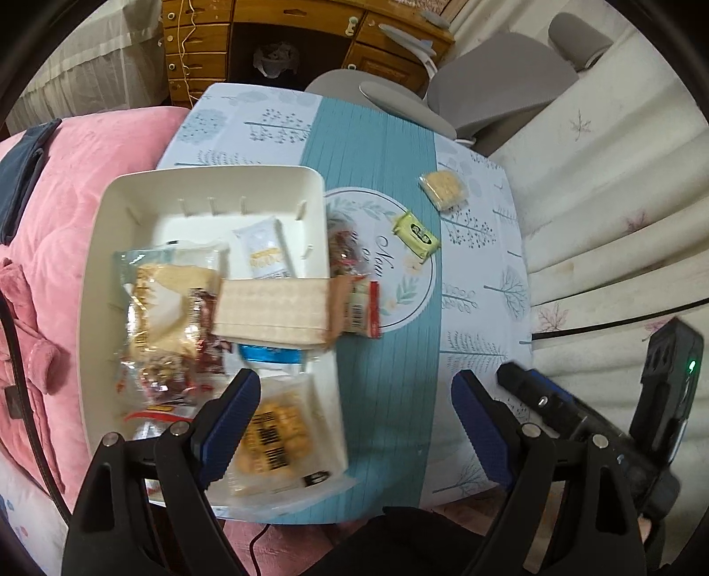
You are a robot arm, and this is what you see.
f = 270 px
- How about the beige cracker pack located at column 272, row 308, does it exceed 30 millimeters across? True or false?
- true
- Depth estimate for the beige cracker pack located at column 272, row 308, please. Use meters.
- 0.224 meters
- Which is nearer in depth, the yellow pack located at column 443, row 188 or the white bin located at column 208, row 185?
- the white bin
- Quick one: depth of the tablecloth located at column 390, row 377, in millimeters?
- 323 millimeters
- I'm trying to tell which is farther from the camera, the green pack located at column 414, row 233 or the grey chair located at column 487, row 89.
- the grey chair
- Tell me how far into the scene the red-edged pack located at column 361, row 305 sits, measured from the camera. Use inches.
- 12.4 inches
